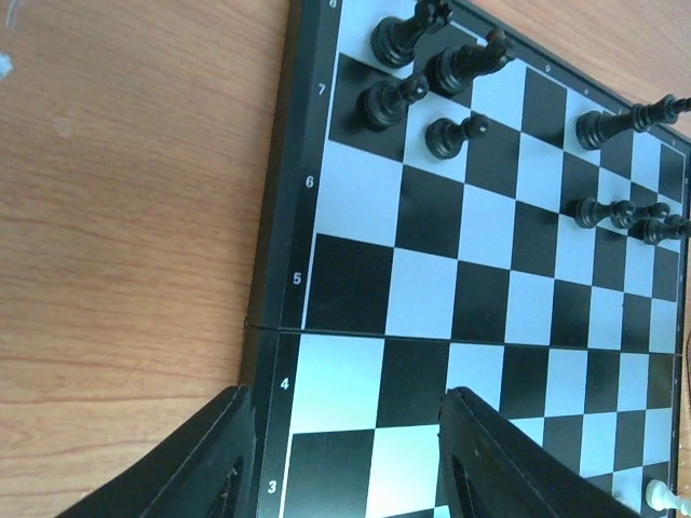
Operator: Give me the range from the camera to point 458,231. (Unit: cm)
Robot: 17.0 cm
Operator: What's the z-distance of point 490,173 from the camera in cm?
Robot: 18.0 cm
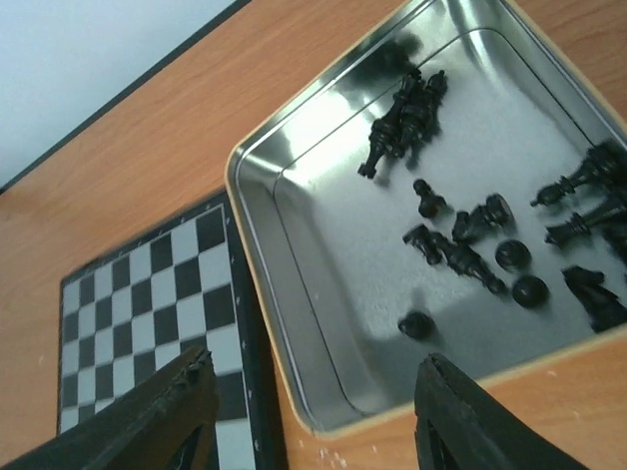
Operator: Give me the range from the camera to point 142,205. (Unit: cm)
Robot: 40.7 cm
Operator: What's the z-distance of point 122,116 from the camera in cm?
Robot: 46.5 cm
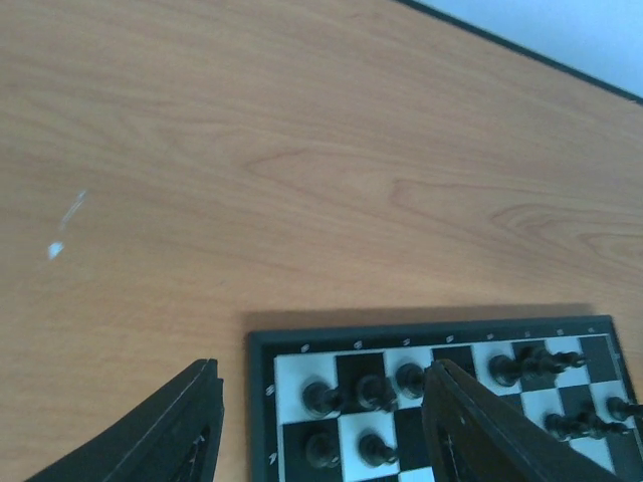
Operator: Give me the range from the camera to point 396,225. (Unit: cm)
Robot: 27.9 cm
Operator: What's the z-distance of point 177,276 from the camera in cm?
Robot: 21.8 cm
